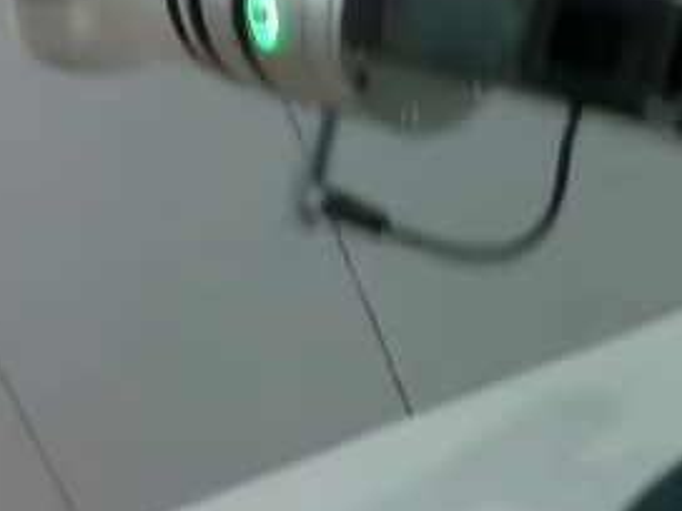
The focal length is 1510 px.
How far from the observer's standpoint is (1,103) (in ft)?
4.52

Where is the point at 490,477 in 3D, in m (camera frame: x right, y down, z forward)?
(0.066, 0.099, 0.668)

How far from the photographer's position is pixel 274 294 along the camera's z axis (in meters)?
1.44

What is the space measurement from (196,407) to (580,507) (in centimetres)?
90.4

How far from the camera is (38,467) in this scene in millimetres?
1500

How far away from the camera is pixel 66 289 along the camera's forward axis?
1.44 metres

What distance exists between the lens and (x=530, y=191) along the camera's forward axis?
133.3cm

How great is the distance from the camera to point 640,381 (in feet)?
2.32

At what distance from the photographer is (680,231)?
1.31 m

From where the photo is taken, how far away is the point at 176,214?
1.41 m

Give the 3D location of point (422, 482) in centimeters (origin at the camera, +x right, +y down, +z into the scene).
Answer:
(3.7, 10.3, 68.4)

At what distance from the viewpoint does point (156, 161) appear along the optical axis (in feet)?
4.58

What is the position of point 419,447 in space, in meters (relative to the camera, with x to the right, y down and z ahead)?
(0.037, 0.091, 0.718)
